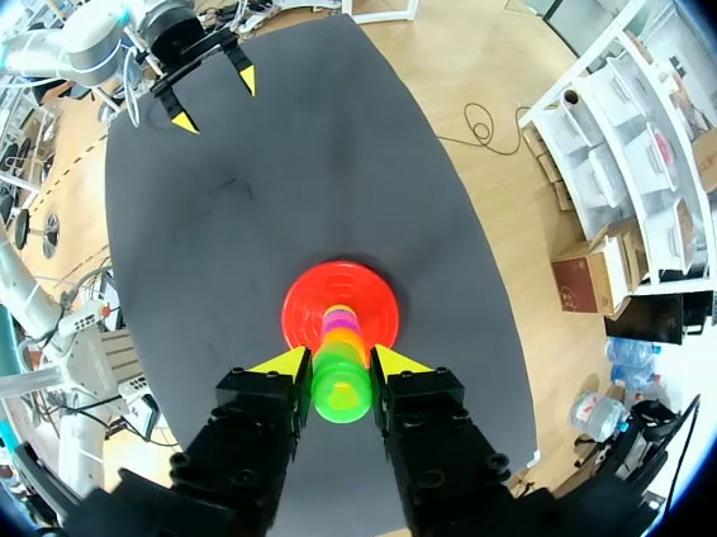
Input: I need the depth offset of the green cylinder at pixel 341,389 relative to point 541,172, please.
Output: -1124 millimetres
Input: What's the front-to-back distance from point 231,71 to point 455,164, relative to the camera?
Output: 798 millimetres
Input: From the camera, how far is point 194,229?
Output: 391 millimetres
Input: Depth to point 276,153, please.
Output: 402 millimetres
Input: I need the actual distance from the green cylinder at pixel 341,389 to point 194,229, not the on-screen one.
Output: 409 millimetres
